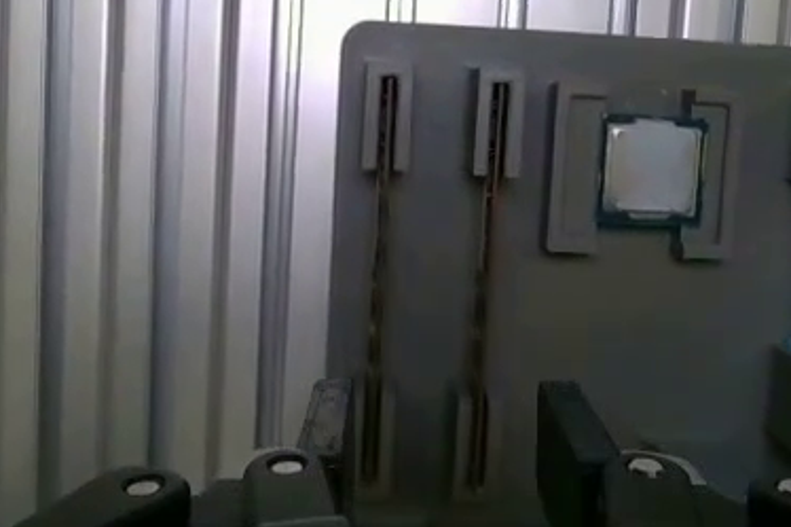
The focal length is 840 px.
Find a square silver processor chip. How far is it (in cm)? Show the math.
Position in the image: (650, 164)
Edges: (648, 223), (654, 119)
Size in the image = √((654 − 648)² + (223 − 119)²) = 104 px
Physical size ≈ 3.5 cm
Distance = focal length × physical size ÷ size in the image = 840 × 3.5 ÷ 104 = 28.3 cm
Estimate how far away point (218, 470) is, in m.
0.302
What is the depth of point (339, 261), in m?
0.289
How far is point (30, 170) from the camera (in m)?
0.291
